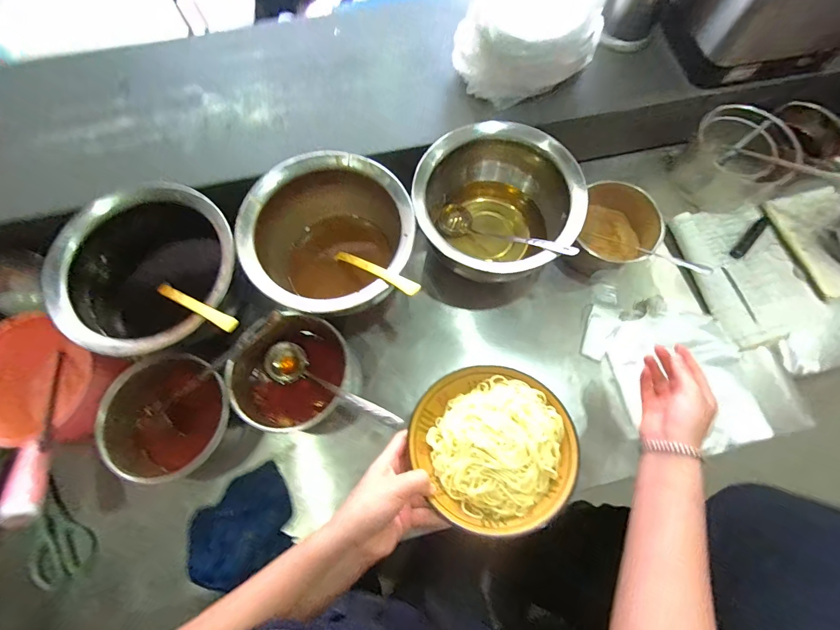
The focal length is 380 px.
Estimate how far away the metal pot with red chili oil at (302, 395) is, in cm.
59.1
